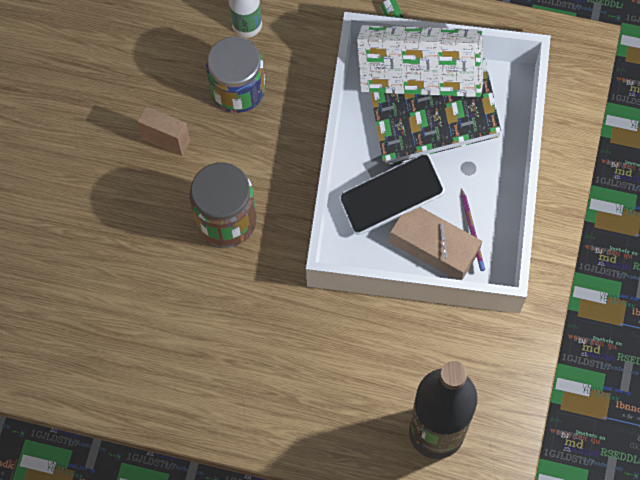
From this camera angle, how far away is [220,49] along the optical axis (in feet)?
6.603

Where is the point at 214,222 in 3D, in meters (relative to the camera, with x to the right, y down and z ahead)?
(-0.143, -0.024, 1.917)

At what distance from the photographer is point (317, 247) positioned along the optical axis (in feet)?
6.327

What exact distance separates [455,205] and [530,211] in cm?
12.6

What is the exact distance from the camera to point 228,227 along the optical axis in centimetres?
193.2

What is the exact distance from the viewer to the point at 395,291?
1.956 metres

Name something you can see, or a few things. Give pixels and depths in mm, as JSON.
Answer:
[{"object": "phone", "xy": [392, 194], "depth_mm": 1982}, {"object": "box", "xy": [421, 60], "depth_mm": 1972}]

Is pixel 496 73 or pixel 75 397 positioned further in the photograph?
pixel 496 73

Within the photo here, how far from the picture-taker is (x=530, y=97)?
6.837 feet

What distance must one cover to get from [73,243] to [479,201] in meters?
0.584

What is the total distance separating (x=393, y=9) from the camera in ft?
6.929

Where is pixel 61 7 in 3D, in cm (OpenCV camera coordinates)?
(-39.4, -35.4, 214.9)

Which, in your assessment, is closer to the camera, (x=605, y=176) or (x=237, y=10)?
(x=237, y=10)

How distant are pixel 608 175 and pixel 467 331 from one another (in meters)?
1.040

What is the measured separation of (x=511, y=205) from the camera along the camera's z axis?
2.024m

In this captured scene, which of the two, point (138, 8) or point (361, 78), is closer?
point (361, 78)

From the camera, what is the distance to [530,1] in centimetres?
303.6

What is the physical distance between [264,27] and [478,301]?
0.540m
